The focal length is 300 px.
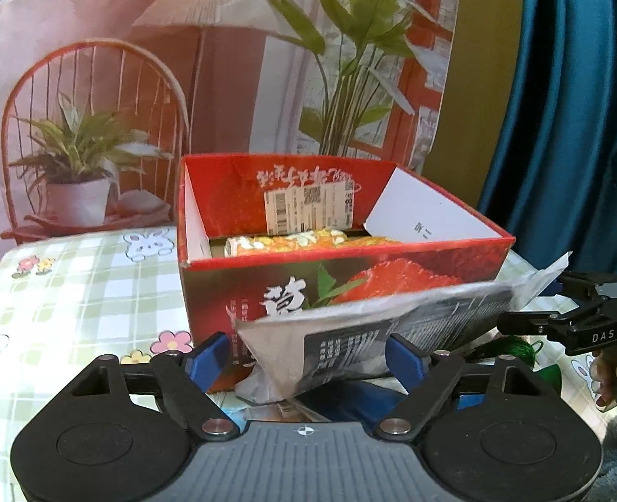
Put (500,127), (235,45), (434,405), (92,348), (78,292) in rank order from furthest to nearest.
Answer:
(500,127), (235,45), (78,292), (92,348), (434,405)

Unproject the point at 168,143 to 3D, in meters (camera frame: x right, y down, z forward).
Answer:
(-0.231, -0.180, 0.438)

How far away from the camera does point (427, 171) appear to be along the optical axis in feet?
2.116

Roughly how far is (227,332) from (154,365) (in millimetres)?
96

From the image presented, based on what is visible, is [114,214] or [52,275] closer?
[52,275]

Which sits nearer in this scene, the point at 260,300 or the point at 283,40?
the point at 260,300

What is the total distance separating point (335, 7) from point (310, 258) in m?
0.493

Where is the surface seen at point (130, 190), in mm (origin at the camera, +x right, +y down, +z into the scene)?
(-309, -108, 449)

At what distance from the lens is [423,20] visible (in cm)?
43.5

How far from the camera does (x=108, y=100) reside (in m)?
0.355

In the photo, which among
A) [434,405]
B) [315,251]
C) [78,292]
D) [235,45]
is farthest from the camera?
[235,45]

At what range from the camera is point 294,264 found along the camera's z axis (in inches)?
6.59

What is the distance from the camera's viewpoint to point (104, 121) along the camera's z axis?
369 millimetres

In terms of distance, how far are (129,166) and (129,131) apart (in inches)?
2.42

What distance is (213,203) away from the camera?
0.351 m

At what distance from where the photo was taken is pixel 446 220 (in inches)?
12.82

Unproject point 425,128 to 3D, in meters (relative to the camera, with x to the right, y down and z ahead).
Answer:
(0.249, -0.262, 0.567)

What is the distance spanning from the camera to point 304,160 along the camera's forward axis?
1.197 ft

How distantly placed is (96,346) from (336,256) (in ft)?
0.763

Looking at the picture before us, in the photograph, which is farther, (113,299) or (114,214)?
(114,214)

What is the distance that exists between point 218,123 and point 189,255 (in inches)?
14.76

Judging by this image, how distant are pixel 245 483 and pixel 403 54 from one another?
644 mm

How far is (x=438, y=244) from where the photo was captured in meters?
0.205
